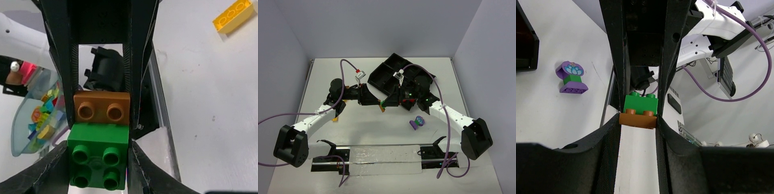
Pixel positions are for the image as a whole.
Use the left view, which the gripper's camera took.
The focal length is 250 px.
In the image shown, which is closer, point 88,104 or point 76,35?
point 88,104

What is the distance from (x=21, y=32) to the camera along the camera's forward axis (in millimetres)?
430

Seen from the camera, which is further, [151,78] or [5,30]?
[151,78]

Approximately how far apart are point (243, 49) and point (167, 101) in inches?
6.42

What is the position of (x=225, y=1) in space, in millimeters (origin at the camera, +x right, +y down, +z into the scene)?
(179, -179, 498)

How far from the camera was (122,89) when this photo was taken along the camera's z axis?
1.613 feet

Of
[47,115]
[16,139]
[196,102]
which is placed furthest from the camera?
[16,139]

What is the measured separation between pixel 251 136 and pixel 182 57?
0.748ft

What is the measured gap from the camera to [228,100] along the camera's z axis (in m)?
0.403

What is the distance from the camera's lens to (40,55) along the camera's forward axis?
1.433ft

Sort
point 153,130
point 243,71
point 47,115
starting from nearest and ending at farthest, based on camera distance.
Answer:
point 243,71 → point 153,130 → point 47,115

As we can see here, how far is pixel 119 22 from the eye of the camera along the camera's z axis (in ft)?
0.591

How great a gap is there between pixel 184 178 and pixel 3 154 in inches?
49.32

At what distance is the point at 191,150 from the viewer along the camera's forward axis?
0.418 m

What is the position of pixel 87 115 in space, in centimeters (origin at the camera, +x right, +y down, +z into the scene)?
(-2.4, 1.1, 14.2)

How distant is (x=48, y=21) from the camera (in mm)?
138

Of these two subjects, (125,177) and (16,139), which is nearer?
(125,177)

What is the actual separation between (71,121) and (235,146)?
0.293 meters

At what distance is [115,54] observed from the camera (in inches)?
19.29

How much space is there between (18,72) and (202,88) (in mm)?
1202

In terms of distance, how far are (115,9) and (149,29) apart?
35 mm

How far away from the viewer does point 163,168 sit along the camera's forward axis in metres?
0.442

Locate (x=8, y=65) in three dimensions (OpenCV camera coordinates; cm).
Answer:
(-67.7, -17.7, 136.9)
